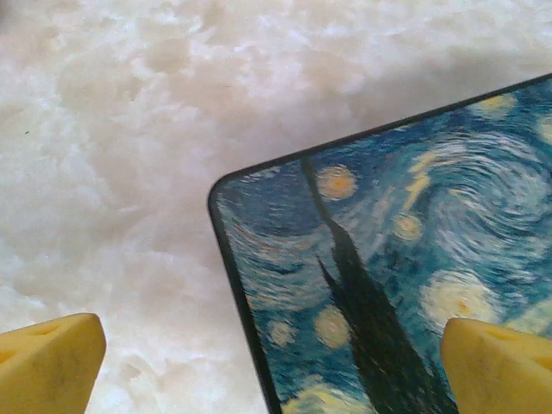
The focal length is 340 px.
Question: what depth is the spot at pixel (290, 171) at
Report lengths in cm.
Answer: That's 15.8 centimetres.

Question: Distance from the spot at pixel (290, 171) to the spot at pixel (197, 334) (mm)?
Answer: Around 128 millimetres, point to point.

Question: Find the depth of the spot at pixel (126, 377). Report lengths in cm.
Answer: The depth is 21.1 centimetres.

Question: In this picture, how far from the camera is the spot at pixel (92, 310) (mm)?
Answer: Maybe 224 millimetres.

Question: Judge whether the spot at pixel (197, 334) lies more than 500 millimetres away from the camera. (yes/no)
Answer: no

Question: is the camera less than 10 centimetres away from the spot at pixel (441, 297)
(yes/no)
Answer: no

